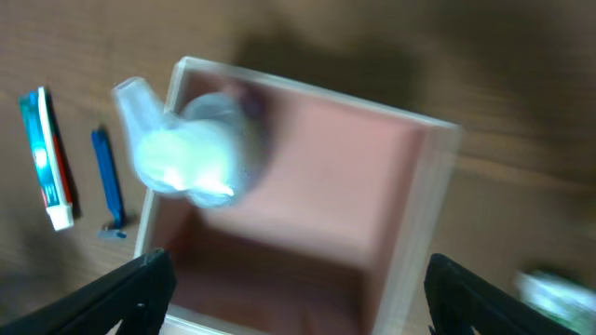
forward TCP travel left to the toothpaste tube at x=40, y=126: 22.4 centimetres
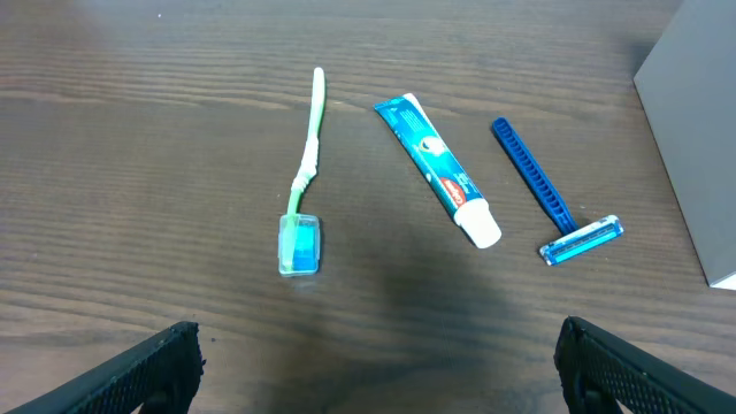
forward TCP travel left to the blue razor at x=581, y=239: 11.4 centimetres
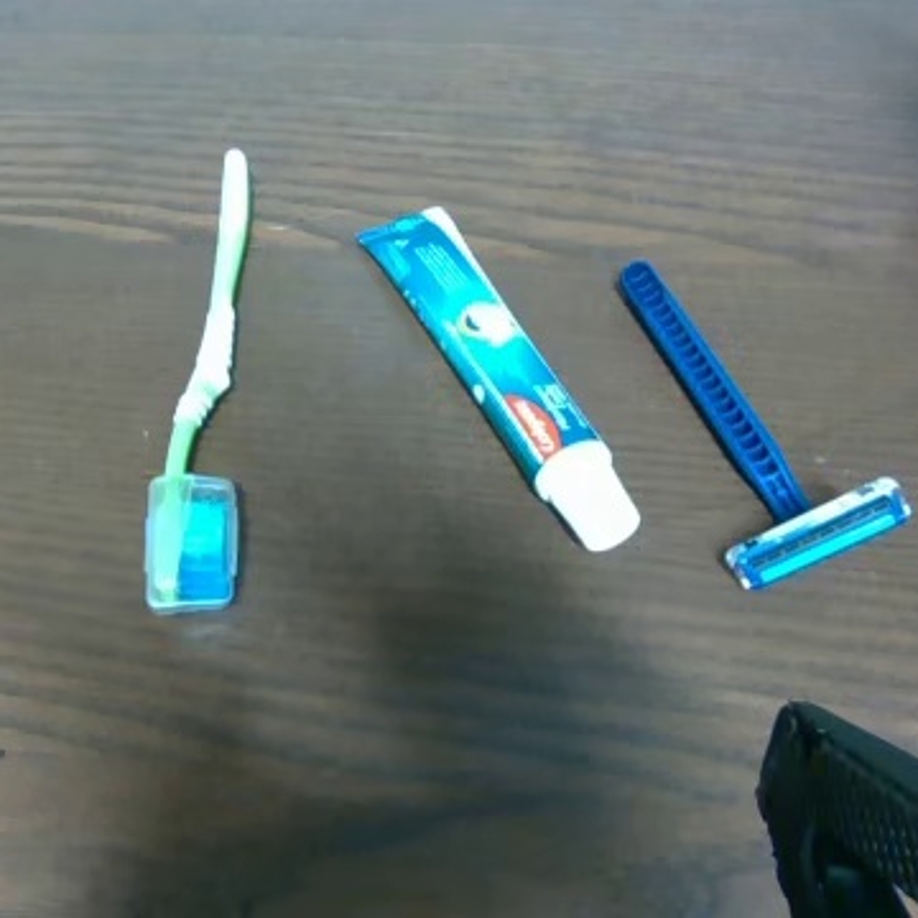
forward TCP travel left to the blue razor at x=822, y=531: 11.4 centimetres
